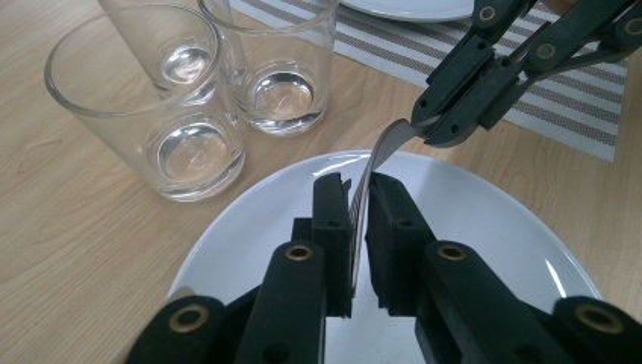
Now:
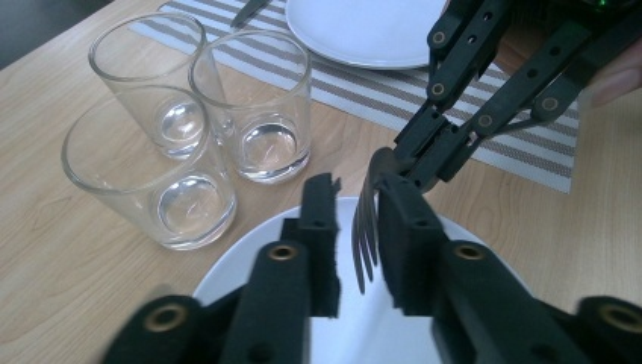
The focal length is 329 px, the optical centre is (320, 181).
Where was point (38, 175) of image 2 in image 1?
[26, 115]
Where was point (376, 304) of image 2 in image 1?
hidden
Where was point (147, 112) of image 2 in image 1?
[148, 40]
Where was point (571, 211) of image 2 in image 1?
[615, 181]
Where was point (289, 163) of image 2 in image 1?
[305, 113]
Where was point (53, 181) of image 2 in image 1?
[43, 122]
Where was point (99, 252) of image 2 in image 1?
[91, 199]
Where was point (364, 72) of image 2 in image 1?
[387, 25]
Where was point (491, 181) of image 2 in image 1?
[526, 145]
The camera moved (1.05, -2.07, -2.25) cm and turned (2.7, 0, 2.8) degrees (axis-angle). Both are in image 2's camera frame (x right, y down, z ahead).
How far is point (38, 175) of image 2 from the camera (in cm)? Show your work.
In image 1: (26, 115)
Lens distortion: small
With the camera's turn undone = (26, 115) rotated by (-2.7, 0, -2.8) degrees = (26, 145)
Parallax in y = 145 - 175 = -30 px
Pixels from centre = 145 - 181 = -36 px
Depth = (focal length · move down - pixels from centre · move ahead) / parallax = (329 · (-2.07) - (-36) · (-2.25)) / (-30) = (-681.03 - 81) / (-30) = -762.03 / (-30) = 25.4 cm
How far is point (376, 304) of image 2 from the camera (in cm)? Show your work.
In image 1: hidden, so can't triangulate
Depth by eye ≈ 19.3 cm
